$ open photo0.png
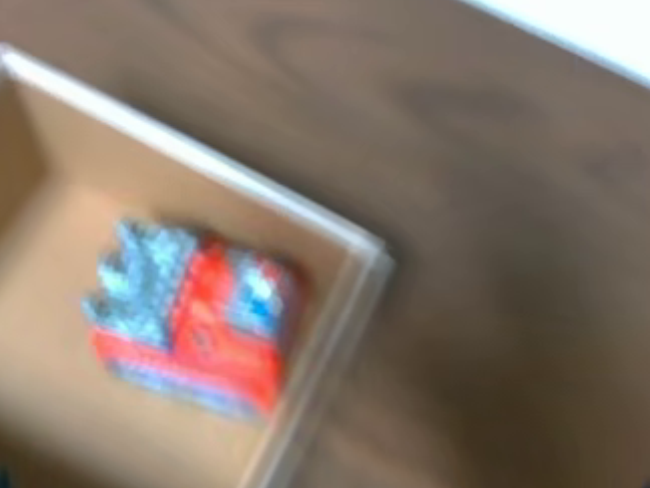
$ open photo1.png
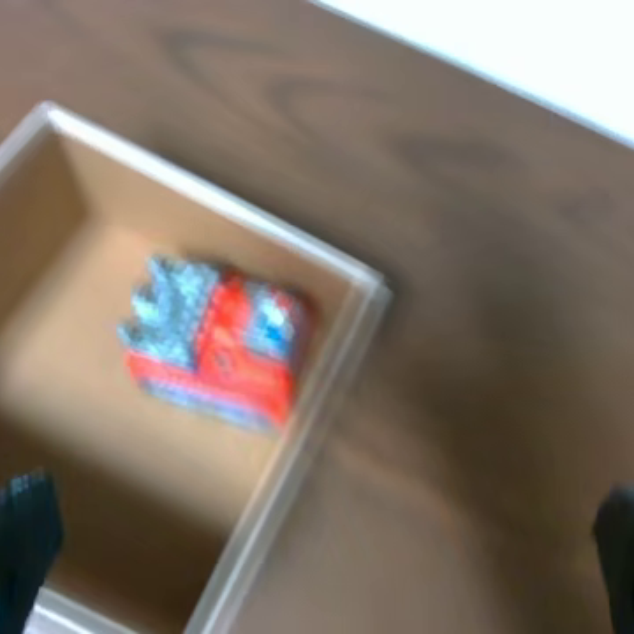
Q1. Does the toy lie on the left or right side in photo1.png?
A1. left

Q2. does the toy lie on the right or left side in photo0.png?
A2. left

